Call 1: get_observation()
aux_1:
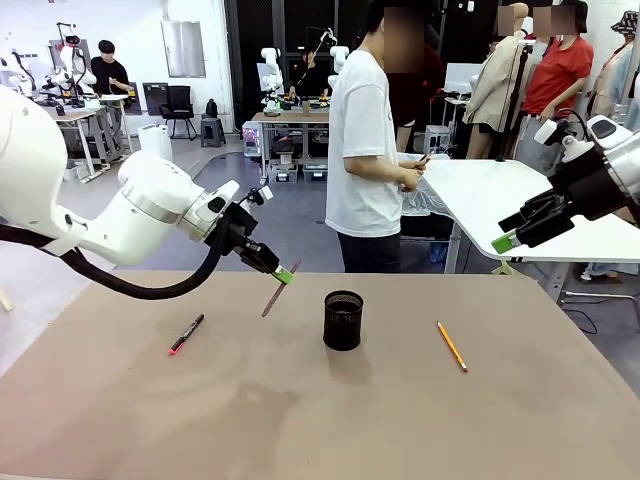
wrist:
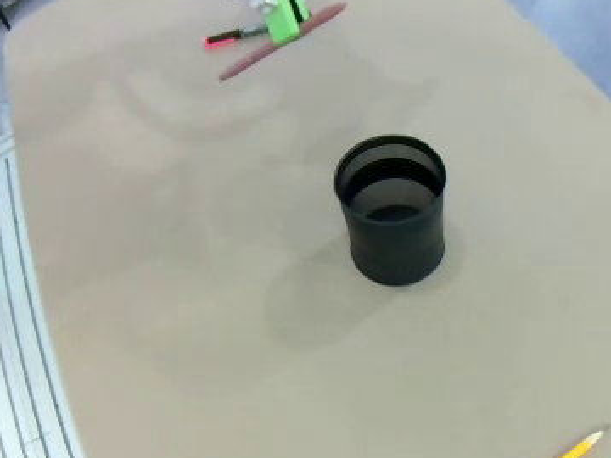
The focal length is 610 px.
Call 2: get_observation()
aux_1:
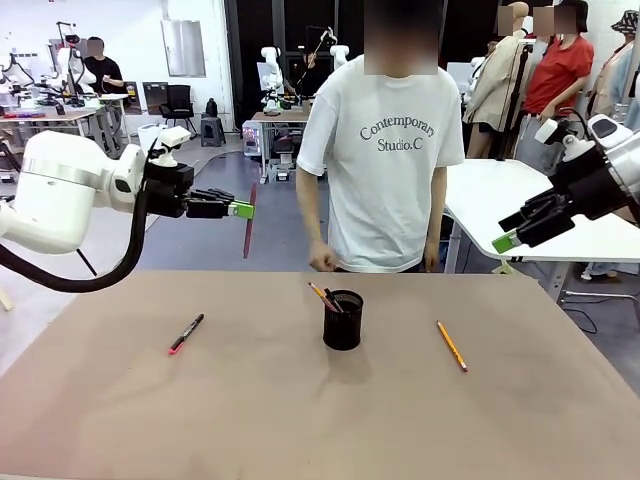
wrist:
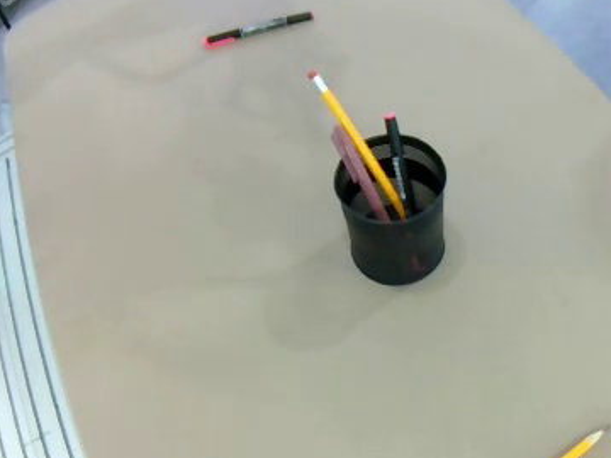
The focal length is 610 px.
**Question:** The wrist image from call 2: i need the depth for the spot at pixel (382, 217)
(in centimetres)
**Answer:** 48.4 centimetres

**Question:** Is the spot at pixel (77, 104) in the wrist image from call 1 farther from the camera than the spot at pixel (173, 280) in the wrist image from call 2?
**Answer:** Yep

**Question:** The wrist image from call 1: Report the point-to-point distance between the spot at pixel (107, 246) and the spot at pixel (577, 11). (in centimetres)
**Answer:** 204.4 centimetres

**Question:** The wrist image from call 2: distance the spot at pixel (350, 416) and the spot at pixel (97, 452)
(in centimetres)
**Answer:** 22.0 centimetres

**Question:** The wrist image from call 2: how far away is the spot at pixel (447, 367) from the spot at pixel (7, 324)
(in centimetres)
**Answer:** 57.1 centimetres

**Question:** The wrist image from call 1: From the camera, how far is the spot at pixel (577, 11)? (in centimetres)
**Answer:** 204.0 centimetres

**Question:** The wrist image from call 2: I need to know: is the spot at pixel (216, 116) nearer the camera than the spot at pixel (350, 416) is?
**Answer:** Nope

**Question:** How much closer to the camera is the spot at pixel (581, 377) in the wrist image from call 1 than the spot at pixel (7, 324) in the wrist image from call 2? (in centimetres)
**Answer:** 30.0 centimetres

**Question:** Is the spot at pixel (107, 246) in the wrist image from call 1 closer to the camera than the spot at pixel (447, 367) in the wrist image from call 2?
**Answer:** Nope

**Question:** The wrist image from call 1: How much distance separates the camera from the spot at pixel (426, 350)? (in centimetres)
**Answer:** 47.5 centimetres

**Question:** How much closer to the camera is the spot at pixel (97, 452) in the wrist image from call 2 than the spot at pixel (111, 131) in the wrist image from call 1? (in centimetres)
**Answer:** 20.0 centimetres

